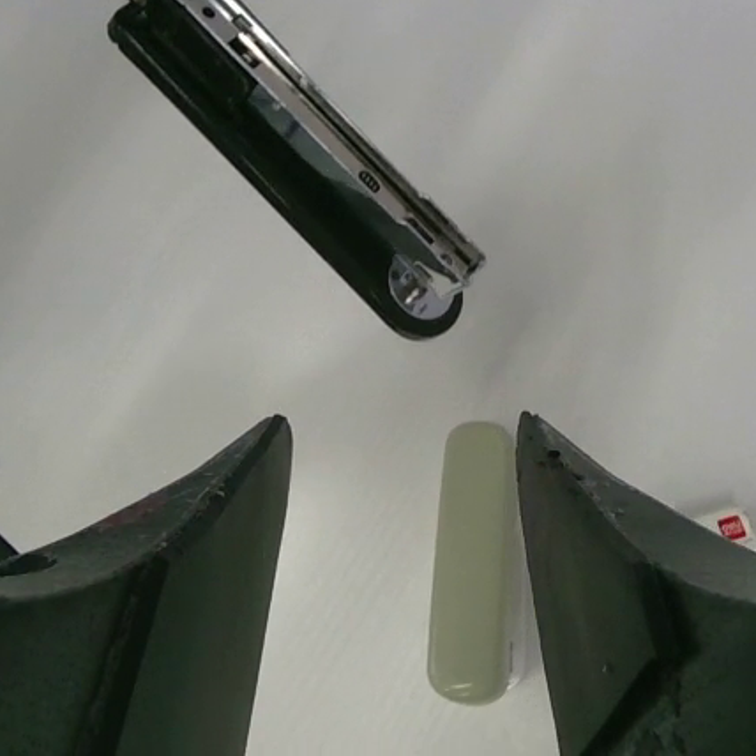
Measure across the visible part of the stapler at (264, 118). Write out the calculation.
Physical size ~ 3.6 cm
Edge pixels: (224, 154), (309, 80)
Apparent size = sqrt((309 - 224)**2 + (154 - 80)**2) = 113 px
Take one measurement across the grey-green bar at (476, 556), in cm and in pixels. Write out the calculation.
Physical size ~ 10.3 cm
Edge pixels: (476, 421), (476, 703)
Apparent size = 703 - 421 = 282 px
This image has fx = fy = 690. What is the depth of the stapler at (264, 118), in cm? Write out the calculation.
Distance = focal length * physical size / apparent size = 690 * 3.6 / 113 = 22.0 cm
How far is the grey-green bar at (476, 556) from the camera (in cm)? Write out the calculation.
Distance = focal length * physical size / apparent size = 690 * 10.3 / 282 = 25.2 cm
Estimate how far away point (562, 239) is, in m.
0.332
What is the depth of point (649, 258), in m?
0.317
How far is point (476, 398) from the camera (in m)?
0.323
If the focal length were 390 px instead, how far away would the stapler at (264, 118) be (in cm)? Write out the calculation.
Distance = focal length * physical size / apparent size = 390 * 3.6 / 113 = 12.4 cm
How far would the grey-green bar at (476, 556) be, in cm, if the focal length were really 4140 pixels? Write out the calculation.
Distance = focal length * physical size / apparent size = 4140 * 10.3 / 282 = 151.2 cm
